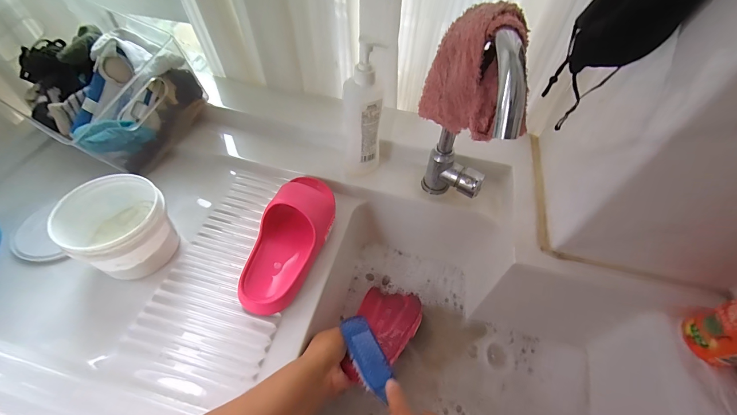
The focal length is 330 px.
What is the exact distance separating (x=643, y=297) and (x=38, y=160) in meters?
1.076

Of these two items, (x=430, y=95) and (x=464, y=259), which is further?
(x=464, y=259)

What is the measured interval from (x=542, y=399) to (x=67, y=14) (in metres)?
1.103

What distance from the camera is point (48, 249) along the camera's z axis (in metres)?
0.480

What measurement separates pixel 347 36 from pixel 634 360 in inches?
26.01

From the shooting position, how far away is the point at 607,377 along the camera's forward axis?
0.484m

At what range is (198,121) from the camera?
2.100 feet

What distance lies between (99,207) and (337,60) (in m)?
0.444

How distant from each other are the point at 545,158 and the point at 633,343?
30.8cm

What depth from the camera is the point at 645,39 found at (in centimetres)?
32.4

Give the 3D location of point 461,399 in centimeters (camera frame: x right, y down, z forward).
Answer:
(14.5, 29.9, 50.7)

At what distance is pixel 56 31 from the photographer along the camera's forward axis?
2.089ft

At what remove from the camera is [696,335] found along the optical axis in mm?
406

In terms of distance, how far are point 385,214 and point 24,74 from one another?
71.5cm

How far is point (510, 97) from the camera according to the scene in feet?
0.952

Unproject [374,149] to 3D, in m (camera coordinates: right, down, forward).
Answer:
(0.010, -0.099, 0.562)

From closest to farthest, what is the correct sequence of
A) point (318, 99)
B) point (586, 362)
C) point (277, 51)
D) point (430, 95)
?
point (430, 95)
point (586, 362)
point (277, 51)
point (318, 99)

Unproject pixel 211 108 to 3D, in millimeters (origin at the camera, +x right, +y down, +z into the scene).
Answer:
(-315, -198, 652)

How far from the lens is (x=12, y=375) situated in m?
0.545

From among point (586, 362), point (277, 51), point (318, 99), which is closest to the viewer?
point (586, 362)

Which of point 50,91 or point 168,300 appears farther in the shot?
point 50,91

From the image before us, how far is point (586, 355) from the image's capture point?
0.535 m

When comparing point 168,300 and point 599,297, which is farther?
point 599,297
